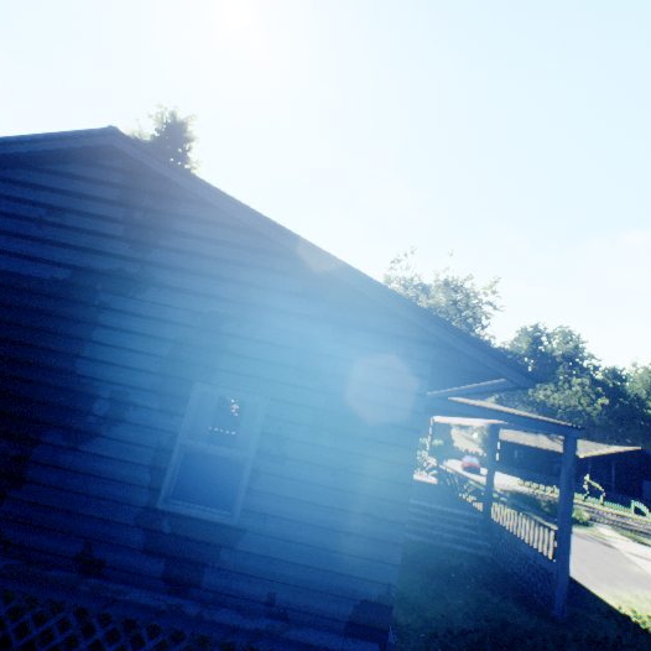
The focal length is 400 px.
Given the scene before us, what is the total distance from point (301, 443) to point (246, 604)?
6.31 feet

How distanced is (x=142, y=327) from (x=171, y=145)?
34.7m

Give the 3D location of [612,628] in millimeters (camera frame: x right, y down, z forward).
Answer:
(6802, 7135, 9309)

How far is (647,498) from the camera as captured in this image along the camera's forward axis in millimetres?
47675

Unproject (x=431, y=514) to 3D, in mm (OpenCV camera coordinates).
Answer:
(3666, 6421, 13657)

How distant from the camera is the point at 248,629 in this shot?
5.02 m

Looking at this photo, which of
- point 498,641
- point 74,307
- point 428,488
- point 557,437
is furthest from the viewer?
point 557,437

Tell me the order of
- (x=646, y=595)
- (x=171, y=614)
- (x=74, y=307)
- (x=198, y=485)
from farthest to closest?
1. (x=646, y=595)
2. (x=198, y=485)
3. (x=74, y=307)
4. (x=171, y=614)

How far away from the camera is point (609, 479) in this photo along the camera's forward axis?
4951 centimetres

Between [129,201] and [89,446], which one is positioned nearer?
[89,446]

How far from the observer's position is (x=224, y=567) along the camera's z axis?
508cm

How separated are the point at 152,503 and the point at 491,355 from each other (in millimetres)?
4666

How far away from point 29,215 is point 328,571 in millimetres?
6545

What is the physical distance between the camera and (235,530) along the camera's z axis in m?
5.16

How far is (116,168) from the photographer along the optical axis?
6263 mm

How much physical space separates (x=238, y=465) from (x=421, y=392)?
10837 millimetres

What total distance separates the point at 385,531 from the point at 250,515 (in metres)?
1.71

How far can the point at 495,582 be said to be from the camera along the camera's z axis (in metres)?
10.8

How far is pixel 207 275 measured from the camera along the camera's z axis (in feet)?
19.2

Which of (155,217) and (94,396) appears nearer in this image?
(94,396)

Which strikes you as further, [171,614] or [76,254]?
[76,254]

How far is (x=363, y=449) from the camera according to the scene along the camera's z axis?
5294mm

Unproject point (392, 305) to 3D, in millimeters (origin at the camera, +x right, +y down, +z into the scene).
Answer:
(903, -276, 5149)
